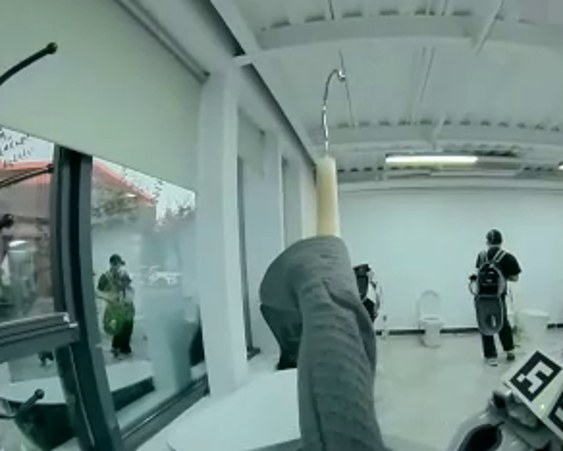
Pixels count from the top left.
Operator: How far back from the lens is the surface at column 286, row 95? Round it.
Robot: 258 centimetres
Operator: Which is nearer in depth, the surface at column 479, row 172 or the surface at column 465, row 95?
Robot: The surface at column 465, row 95
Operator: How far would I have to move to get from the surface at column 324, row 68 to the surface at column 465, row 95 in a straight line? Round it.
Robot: 141 centimetres
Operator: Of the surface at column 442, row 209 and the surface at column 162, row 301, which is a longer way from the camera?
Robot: The surface at column 442, row 209
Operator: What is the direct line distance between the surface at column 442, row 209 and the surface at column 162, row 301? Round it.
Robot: 408 centimetres
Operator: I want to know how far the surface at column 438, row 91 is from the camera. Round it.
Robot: 253 centimetres
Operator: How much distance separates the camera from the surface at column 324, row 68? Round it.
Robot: 239 centimetres
